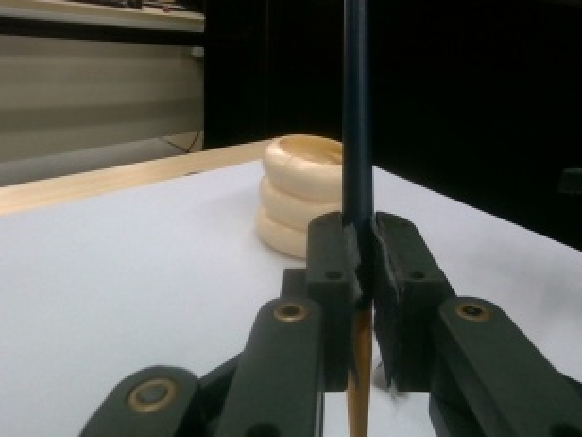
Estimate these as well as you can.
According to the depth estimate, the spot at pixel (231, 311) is 32 centimetres from the camera.
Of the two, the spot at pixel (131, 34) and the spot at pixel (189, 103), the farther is the spot at pixel (189, 103).
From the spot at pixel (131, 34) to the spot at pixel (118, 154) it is 64 centimetres.
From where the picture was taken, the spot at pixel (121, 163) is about 170 centimetres away.
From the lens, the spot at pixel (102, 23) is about 108 centimetres away.
